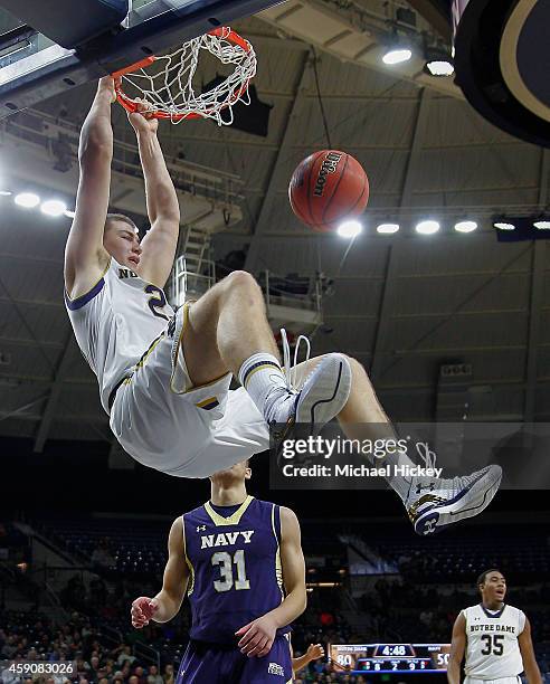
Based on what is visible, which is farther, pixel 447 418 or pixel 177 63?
pixel 447 418

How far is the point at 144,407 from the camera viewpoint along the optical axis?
4004mm

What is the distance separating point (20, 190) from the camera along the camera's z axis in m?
16.1

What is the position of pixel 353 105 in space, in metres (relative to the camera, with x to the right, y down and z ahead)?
(1.48, -4.45, 18.55)

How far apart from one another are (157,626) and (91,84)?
1045cm

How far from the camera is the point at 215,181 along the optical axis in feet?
58.4

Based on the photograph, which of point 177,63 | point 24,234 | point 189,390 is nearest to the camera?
point 189,390

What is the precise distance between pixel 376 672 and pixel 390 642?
4.03 m

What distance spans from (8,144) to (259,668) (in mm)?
11425

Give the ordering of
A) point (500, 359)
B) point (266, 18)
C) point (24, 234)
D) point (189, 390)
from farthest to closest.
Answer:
point (500, 359) → point (24, 234) → point (266, 18) → point (189, 390)

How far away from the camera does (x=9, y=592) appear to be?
20.9 m

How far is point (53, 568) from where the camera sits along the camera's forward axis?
20750 millimetres

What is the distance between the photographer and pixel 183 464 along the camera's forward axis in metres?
4.30

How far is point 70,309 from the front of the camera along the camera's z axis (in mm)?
4484

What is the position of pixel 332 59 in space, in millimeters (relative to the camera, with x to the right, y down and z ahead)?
(1027, -5033, 17578)

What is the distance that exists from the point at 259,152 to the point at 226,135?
0.76 meters

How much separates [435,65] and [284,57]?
442 cm

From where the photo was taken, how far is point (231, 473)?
18.2ft

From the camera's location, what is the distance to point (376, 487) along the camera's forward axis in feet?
82.7

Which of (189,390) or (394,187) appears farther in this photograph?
(394,187)

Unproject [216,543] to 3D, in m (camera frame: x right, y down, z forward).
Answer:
(-0.32, 1.10, 5.38)

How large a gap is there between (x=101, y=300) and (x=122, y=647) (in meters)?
13.4

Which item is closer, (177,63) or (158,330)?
(158,330)
